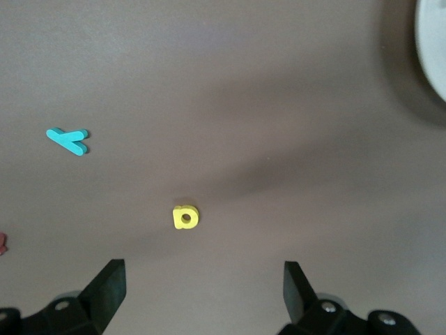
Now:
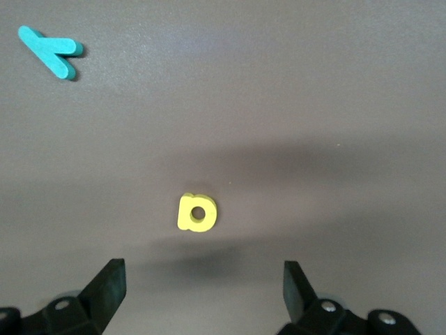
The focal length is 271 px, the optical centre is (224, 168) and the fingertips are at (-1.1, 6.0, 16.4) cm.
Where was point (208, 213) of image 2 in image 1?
[192, 216]
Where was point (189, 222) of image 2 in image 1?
[182, 224]
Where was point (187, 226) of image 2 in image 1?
[181, 226]
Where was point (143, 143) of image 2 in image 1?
[140, 181]
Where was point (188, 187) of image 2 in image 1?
[177, 202]
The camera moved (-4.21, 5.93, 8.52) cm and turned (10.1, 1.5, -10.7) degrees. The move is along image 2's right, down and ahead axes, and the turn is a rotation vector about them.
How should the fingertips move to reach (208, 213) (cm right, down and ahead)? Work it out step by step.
Same point in image 1: (192, 216)
Lens distortion: small
Corrected for the turn = (192, 216) rotated by (-10.1, -1.5, 10.7) degrees = (170, 259)
Parallax in y = 259 − 213 = 46 px
Pixels from centre = 259 − 168 = 91 px
Depth = (focal length × move down − pixels from centre × move ahead) ÷ parallax = (271 × 5.93 − 91 × 8.52) ÷ 46 = (1607.03 − 775.32) ÷ 46 = 831.71 ÷ 46 = 18.1 cm
Right of the camera = (x − centre x) × depth ÷ focal length = (208 − 224) × 18.1 ÷ 271 = -1.1 cm
Down from the camera = (y − centre y) × depth ÷ focal length = (213 − 168) × 18.1 ÷ 271 = 3.0 cm
From the fingertips = (right, down, depth) − fingertips = (-1.1, 3.0, 18.1) − (-1.1, 6.0, 16.4) = (0.0, -3.0, 1.7) cm
Between the fingers? no
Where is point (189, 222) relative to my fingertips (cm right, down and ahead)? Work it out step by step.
Same point in image 1: (182, 224)
Lens distortion: small
Corrected for the turn = (182, 224) rotated by (-10.1, -1.5, 10.7) degrees = (157, 266)
Parallax in y = 266 − 222 = 44 px
Pixels from centre = 266 − 168 = 98 px
Depth = (focal length × move down − pixels from centre × move ahead) ÷ parallax = (271 × 5.93 − 98 × 8.52) ÷ 44 = (1607.03 − 834.96) ÷ 44 = 772.07 ÷ 44 = 17.5 cm
Right of the camera = (x − centre x) × depth ÷ focal length = (189 − 224) × 17.5 ÷ 271 = -2.3 cm
Down from the camera = (y − centre y) × depth ÷ focal length = (222 − 168) × 17.5 ÷ 271 = 3.5 cm
From the fingertips = (right, down, depth) − fingertips = (-2.3, 3.5, 17.5) − (-1.1, 6.0, 16.4) = (-1.2, -2.5, 1.1) cm
Between the fingers? no
